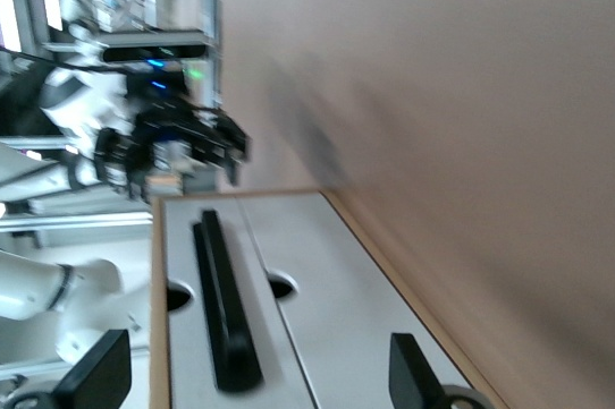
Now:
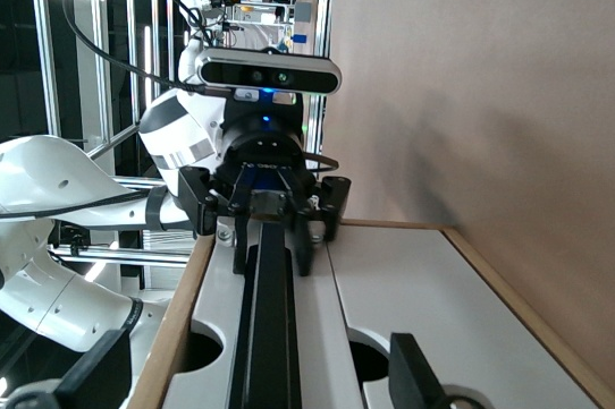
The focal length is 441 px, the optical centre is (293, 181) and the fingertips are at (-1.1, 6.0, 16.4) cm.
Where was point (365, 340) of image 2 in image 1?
[280, 279]
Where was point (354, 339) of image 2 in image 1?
[272, 279]
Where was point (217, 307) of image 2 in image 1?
[179, 268]
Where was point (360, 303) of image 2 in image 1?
[269, 251]
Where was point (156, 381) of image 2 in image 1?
[160, 322]
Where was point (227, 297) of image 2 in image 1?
[184, 260]
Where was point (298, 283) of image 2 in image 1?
[229, 244]
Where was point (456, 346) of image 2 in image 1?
[332, 276]
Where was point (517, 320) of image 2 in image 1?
[369, 256]
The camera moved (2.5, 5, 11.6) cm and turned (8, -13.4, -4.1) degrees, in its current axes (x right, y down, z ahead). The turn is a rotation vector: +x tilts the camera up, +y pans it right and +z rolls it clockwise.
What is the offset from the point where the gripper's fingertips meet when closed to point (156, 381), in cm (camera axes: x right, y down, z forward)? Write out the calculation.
Match in image 1: (160, 322)
Lens distortion: small
With the camera's turn undone = (160, 322) rotated by (-8, 13.4, 4.1) degrees = (251, 379)
Shift in x = 251 - 156 = 95 px
Pixels from centre = 251 - 293 = -42 px
Depth = (focal length * move right - pixels from centre * move ahead) / shift = (441 * 2.5 - (-42) * 11.6) / 95 = (1102.5 - (-487.2)) / 95 = 1589.7 / 95 = 16.7 cm
Right of the camera = (x - centre x) * depth / focal length = (156 - 293) * 16.7 / 441 = -5.2 cm
Down from the camera = (y - centre y) * depth / focal length = (381 - 181) * 16.7 / 441 = 7.6 cm
From the fingertips = (right, down, depth) - fingertips = (-5.2, 7.6, 16.7) - (-1.1, 6.0, 16.4) = (-4.1, 1.6, 0.3) cm
Between the fingers? maybe
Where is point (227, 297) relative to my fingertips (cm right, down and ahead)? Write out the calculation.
Match in image 1: (184, 260)
Lens distortion: small
With the camera's turn undone = (184, 260) rotated by (-8, 13.4, 4.1) degrees = (280, 318)
Shift in x = 280 - 227 = 53 px
Pixels from centre = 280 - 293 = -13 px
Depth = (focal length * move right - pixels from centre * move ahead) / shift = (441 * 2.5 - (-13) * 11.6) / 53 = (1102.5 - (-150.8)) / 53 = 1253.3 / 53 = 23.6 cm
Right of the camera = (x - centre x) * depth / focal length = (227 - 293) * 23.6 / 441 = -3.5 cm
Down from the camera = (y - centre y) * depth / focal length = (297 - 181) * 23.6 / 441 = 6.2 cm
From the fingertips = (right, down, depth) - fingertips = (-3.5, 6.2, 23.6) - (-1.1, 6.0, 16.4) = (-2.4, 0.2, 7.2) cm
Between the fingers? no
